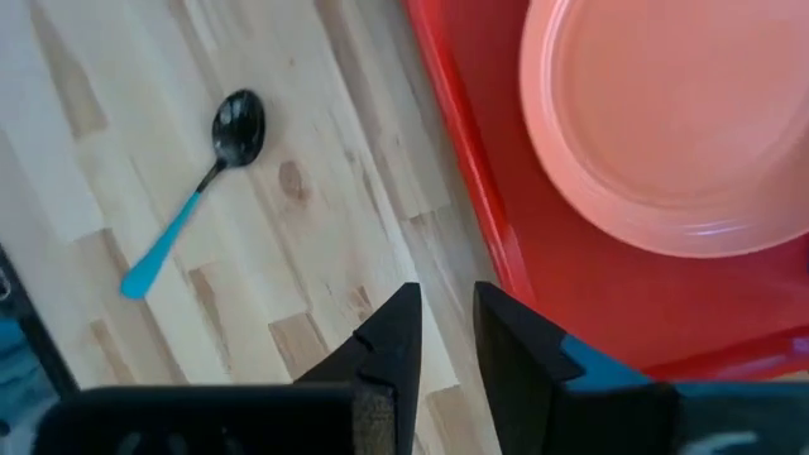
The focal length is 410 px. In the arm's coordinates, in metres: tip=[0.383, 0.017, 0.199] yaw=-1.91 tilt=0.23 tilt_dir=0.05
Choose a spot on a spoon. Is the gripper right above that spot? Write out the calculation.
Spoon: pixel (238, 129)
Going straight down, the gripper lands at: (450, 212)
Gap right in the picture ≈ -0.152 m
Gap up in the picture ≈ 0.061 m
Picture right, in the arm's axes = (cos(yaw), sin(yaw)) = (cos(-1.91), sin(-1.91)) = (-0.333, -0.943)
Picture up, in the arm's axes = (-sin(yaw), cos(yaw)) = (0.943, -0.333)
Move = gap right * picture right + gap up * picture up = -0.152 * (-0.333, -0.943) + 0.061 * (0.943, -0.333) = (0.108, 0.123) m
Target = tip + move = (0.383, 0.017) + (0.108, 0.123) = (0.491, 0.140) m
Length of the move = sqrt(0.108^2 + 0.123^2) = 0.164 m
Lined up (within 0.02 m)? 0.164 >= 0.02, so no
